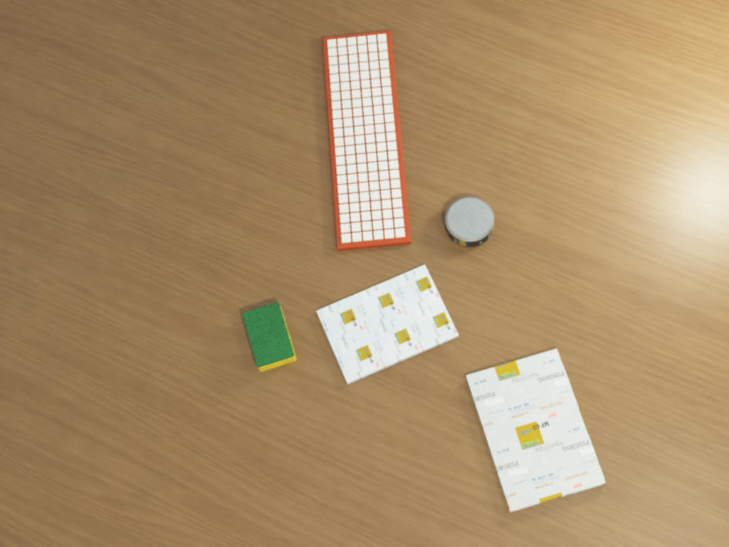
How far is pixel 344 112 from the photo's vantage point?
1.977 meters

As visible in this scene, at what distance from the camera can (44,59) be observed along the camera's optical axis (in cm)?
208.8

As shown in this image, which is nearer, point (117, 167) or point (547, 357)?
point (547, 357)

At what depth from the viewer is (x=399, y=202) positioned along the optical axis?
1905mm

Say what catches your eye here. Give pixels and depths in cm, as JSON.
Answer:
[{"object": "sponge", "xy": [269, 337], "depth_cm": 182.0}]

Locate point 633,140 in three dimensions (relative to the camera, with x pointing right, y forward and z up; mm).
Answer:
(482, 1930, 238)

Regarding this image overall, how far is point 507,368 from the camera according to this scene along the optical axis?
1.787 m

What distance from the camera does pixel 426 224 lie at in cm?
190.4

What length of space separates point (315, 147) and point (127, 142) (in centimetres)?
35.6

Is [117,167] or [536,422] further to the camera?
[117,167]

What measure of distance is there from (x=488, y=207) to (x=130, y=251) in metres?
0.643

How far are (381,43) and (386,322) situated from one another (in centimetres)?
54.7

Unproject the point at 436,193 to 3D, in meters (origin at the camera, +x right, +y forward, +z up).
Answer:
(0.128, 1.924, 0.143)

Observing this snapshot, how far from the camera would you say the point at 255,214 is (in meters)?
1.937

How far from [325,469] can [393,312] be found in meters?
0.288

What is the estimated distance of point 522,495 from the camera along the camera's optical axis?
1713 mm

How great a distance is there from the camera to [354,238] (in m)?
1.887

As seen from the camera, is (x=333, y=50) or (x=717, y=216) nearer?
(x=717, y=216)
